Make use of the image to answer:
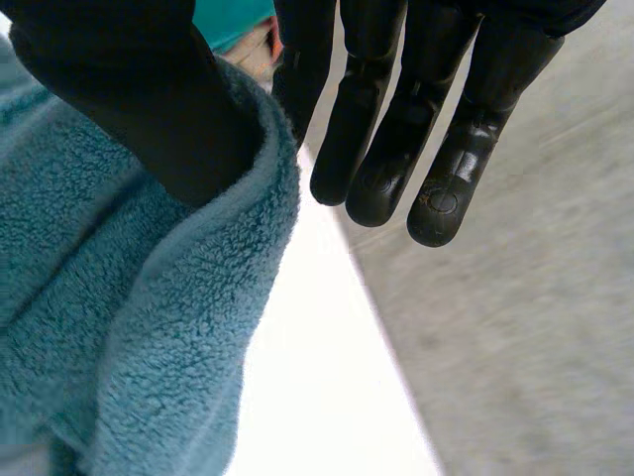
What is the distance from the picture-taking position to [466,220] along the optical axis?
649 mm

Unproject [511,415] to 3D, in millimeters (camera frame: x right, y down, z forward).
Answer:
(303, 276, 592)

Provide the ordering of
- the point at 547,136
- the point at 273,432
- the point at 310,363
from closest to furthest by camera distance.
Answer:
1. the point at 273,432
2. the point at 310,363
3. the point at 547,136

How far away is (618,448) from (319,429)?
1.362 ft

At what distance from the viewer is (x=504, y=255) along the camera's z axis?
614 millimetres

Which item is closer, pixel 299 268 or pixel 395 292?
pixel 299 268

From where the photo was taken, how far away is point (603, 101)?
55.6 cm

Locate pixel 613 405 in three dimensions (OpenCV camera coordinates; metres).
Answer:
(0.409, 0.232, 0.527)

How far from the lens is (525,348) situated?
58.9cm

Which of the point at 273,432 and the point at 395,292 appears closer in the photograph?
the point at 273,432

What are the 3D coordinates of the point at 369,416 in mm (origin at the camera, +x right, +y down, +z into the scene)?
(78, 253, 543)

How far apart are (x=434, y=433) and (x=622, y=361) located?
29.9cm

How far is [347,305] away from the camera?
64.5cm

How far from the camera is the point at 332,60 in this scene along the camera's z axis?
81.2 cm

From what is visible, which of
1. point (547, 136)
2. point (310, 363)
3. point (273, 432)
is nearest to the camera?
point (273, 432)

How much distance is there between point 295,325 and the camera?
50.4 cm

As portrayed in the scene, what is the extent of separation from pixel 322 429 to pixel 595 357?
399 mm

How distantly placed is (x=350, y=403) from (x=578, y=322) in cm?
34.7

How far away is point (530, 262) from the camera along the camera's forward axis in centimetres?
59.3

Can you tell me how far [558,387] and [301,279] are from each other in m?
0.405

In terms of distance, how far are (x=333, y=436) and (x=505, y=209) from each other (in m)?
0.426

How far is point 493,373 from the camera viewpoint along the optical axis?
0.610m

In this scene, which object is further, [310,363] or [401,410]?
[401,410]
